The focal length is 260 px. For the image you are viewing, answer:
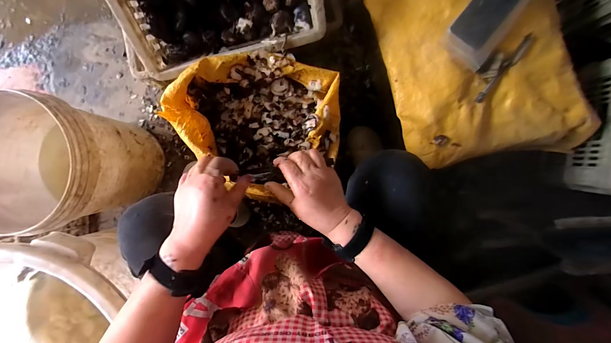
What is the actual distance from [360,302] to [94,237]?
572mm

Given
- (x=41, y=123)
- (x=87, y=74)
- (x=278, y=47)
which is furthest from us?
(x=87, y=74)

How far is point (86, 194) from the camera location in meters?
0.563

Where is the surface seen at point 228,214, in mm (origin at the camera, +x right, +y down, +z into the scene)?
(-103, 57, 344)

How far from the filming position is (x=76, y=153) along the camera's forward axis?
0.532 m

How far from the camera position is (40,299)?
633 mm

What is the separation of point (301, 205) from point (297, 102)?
10.31 inches

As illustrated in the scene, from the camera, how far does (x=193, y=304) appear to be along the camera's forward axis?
423 mm

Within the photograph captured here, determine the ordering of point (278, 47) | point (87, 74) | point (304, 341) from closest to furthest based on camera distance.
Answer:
point (304, 341), point (278, 47), point (87, 74)

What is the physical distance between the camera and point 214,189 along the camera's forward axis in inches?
13.23

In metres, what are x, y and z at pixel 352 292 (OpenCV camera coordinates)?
(0.069, 0.176, 0.375)

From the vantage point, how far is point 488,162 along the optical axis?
1.124 metres

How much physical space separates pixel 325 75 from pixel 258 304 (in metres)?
0.433

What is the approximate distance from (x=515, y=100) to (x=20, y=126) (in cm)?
121.8

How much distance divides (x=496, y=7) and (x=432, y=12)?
12.4 centimetres

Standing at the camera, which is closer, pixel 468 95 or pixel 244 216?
pixel 468 95

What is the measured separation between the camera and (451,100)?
0.567 meters

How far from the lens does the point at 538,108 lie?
1.932 feet

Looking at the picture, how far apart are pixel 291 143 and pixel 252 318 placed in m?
0.319

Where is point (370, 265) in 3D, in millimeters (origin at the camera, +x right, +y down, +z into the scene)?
(90, 131, 357)

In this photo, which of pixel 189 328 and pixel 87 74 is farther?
pixel 87 74

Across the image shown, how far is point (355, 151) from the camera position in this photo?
861mm

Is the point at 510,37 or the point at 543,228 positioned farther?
the point at 543,228
